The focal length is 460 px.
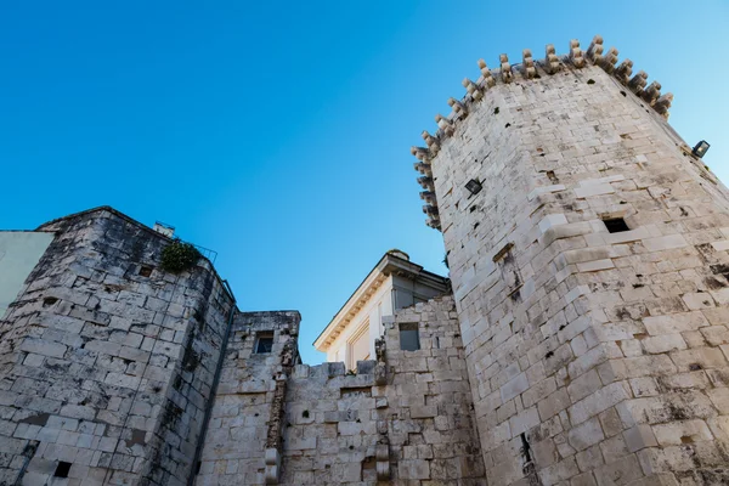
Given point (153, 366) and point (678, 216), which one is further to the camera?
point (153, 366)

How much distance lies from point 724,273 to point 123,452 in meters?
9.46

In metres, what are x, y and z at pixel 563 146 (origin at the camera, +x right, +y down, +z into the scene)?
(3.90, -1.90, 9.11)

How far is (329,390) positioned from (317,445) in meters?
1.08

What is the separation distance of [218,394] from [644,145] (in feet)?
32.0

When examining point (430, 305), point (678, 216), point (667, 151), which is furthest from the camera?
point (430, 305)

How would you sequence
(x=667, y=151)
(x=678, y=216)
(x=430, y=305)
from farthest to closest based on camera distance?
(x=430, y=305) → (x=667, y=151) → (x=678, y=216)

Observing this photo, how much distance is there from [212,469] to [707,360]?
809cm

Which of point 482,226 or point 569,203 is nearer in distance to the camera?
point 569,203

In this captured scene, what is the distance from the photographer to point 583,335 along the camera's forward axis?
621cm

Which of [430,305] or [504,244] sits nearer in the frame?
[504,244]

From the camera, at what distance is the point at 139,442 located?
7.79 meters

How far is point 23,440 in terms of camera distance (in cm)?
707

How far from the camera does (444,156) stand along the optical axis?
1227cm

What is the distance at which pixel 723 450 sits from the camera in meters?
4.86

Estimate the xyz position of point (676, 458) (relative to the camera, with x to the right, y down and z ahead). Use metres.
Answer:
(3.28, 2.27, 4.88)

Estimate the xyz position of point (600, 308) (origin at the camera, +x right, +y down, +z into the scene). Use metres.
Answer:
(3.23, 0.89, 6.33)

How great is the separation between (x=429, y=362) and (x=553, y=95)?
260 inches

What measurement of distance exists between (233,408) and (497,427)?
17.3 ft

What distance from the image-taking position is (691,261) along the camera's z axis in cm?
660

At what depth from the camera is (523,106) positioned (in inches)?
414

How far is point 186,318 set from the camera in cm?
950

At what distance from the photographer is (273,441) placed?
8461mm
